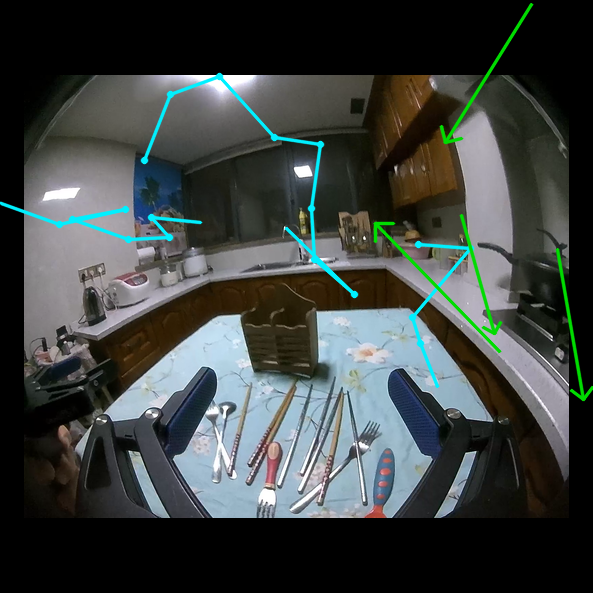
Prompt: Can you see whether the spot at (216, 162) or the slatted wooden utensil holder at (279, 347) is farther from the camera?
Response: spot at (216, 162)

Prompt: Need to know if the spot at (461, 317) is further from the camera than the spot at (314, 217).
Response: Nope.

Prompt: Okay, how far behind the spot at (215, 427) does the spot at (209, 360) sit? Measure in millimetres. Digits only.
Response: 218

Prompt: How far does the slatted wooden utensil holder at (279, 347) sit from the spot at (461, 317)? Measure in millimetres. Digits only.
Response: 496

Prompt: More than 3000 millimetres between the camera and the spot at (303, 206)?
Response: Nope.

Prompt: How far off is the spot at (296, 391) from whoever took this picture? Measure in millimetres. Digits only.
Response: 384

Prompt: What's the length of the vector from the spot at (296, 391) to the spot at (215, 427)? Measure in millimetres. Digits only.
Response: 168

